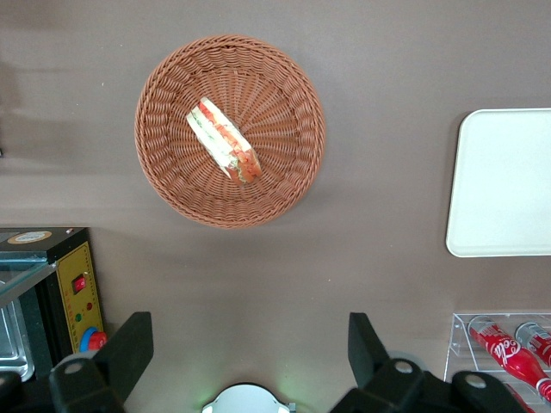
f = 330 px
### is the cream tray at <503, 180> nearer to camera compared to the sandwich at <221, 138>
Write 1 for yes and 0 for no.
0

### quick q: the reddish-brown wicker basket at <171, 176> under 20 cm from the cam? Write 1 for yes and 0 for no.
0

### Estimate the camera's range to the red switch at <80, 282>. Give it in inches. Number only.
22.8

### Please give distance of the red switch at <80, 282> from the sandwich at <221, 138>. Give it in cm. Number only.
36.5

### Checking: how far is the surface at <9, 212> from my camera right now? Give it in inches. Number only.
23.8

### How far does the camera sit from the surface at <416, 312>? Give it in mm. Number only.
665

